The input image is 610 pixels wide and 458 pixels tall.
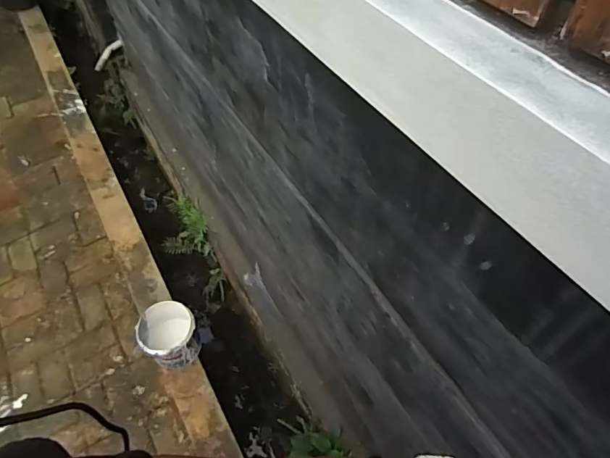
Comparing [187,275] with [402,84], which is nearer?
[402,84]

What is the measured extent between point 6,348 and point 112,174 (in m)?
0.87

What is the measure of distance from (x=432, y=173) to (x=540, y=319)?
0.658 feet

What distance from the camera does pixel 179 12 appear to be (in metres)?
1.20

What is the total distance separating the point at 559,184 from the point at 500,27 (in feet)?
0.54

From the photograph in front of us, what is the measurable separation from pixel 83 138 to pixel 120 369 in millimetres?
1157

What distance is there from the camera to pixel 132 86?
2.57 m

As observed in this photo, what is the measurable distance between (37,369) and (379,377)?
1.51m

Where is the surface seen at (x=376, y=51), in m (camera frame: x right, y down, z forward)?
(0.074, -0.183, 0.445)

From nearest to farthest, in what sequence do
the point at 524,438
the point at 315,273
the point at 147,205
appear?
the point at 524,438 < the point at 315,273 < the point at 147,205

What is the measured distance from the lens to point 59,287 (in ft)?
6.41

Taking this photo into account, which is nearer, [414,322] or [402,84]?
[402,84]

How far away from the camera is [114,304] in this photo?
1.87 m

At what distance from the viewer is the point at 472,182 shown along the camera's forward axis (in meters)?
0.41

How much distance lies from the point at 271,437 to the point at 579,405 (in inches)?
66.60

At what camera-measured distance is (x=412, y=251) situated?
0.64 m

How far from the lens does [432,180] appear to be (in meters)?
0.53

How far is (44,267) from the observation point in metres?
2.01

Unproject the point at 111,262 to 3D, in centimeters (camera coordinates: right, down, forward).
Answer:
(-88.7, 15.4, 197.3)

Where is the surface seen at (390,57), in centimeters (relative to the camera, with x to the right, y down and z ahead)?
(8.5, -17.1, 42.9)

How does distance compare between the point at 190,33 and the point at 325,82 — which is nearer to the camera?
the point at 325,82

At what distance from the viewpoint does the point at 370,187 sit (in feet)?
2.17

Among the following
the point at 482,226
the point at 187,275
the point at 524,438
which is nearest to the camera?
the point at 482,226
